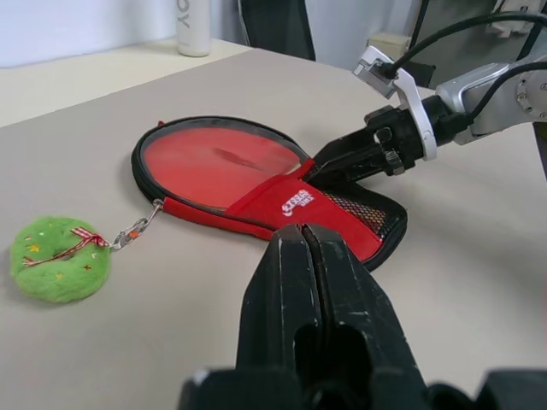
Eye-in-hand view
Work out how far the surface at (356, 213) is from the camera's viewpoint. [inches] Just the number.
11.6
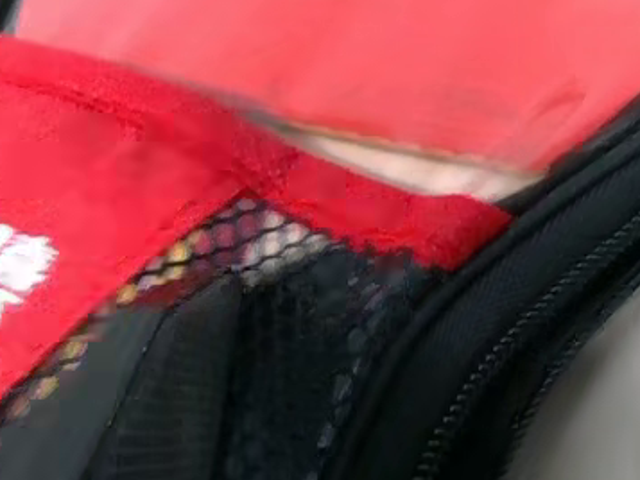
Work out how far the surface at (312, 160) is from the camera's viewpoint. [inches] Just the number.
4.2
